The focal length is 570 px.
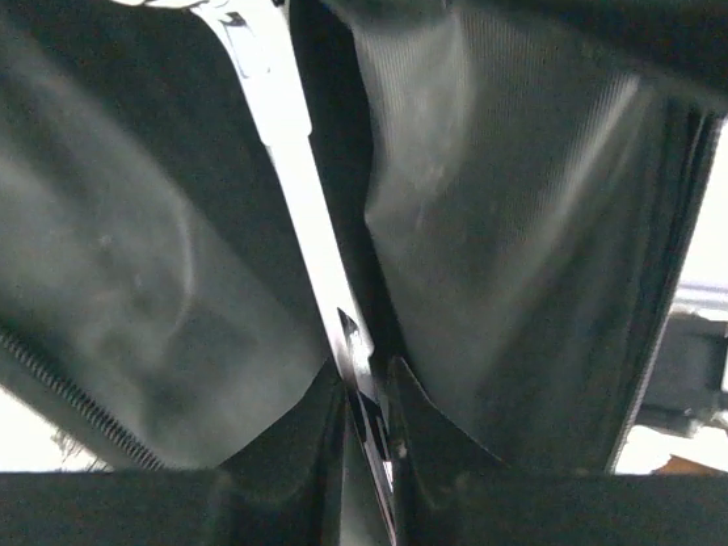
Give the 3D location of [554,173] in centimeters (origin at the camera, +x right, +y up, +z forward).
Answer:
(3.9, 2.0, 11.5)

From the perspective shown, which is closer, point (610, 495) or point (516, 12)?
point (610, 495)

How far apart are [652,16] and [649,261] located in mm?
60

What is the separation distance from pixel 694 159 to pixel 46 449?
0.178 metres

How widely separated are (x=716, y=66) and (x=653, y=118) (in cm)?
3.5

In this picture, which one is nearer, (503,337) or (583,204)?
(583,204)

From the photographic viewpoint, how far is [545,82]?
10.5cm

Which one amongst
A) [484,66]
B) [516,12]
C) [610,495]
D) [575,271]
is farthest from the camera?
[575,271]

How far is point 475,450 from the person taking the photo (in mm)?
84

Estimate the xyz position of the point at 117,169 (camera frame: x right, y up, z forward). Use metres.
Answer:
(-0.065, 0.027, 0.150)

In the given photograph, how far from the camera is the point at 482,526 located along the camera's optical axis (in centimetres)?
3.4

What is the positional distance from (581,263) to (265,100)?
0.251 ft

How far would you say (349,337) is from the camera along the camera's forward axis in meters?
0.128

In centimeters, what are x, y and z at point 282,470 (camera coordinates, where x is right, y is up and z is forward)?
(-1.1, -2.7, 7.6)

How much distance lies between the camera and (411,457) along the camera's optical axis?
8.1 centimetres

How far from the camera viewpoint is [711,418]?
37.3 cm

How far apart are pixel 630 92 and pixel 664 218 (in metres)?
0.027

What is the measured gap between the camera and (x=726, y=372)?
0.373 metres

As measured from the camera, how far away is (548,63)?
10.3cm

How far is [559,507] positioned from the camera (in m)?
0.032

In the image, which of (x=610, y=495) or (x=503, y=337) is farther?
(x=503, y=337)

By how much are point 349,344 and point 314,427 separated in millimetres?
37

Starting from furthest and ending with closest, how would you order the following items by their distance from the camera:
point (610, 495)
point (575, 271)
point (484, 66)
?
point (575, 271) > point (484, 66) > point (610, 495)
